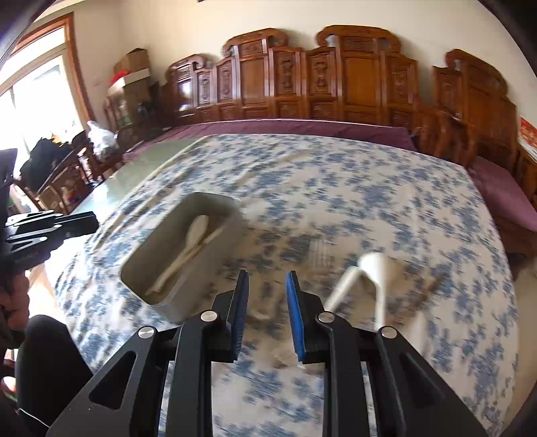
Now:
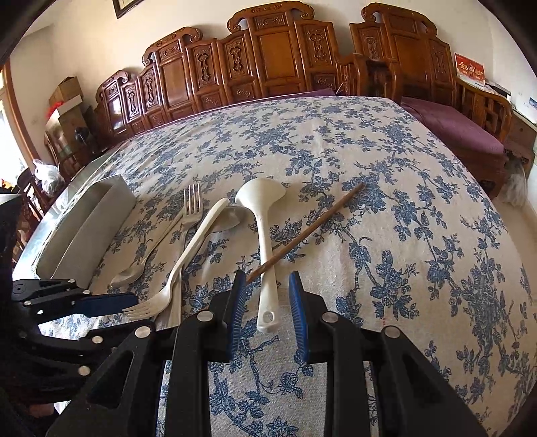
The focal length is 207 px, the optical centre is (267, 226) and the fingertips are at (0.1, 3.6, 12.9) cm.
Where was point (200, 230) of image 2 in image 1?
[339, 293]
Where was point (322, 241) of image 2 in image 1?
[414, 315]
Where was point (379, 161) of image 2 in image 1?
[454, 250]
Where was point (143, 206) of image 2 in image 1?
[257, 236]
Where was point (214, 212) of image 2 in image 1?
[350, 278]
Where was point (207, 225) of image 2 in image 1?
[345, 290]
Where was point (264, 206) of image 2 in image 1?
[387, 284]
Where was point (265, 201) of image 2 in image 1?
[388, 281]
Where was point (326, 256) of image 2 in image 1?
[415, 327]
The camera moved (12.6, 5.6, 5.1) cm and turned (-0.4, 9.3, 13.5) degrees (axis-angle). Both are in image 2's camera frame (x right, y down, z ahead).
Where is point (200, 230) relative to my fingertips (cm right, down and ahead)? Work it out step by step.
In image 1: (339, 293)
Lens distortion: too large to triangulate
Estimated depth ≈ 18.6 cm
Right of the camera ≈ -6.2 cm
Down from the camera ≈ 0.3 cm
Offset = (right, down, depth) - fingertips = (-6.2, 0.3, 18.6) - (0.1, 3.6, 12.9) = (-6.3, -3.3, 5.7) cm
Between the fingers? no
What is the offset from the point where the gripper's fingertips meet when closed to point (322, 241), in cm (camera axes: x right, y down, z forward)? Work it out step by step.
In image 1: (414, 315)
Lens distortion: too large to triangulate
Estimated depth ≈ 17.4 cm
Right of the camera ≈ 4.8 cm
Down from the camera ≈ 1.2 cm
Offset = (right, down, depth) - fingertips = (4.8, 1.2, 17.4) - (0.1, 3.6, 12.9) = (4.7, -2.4, 4.5) cm
Between the fingers? no
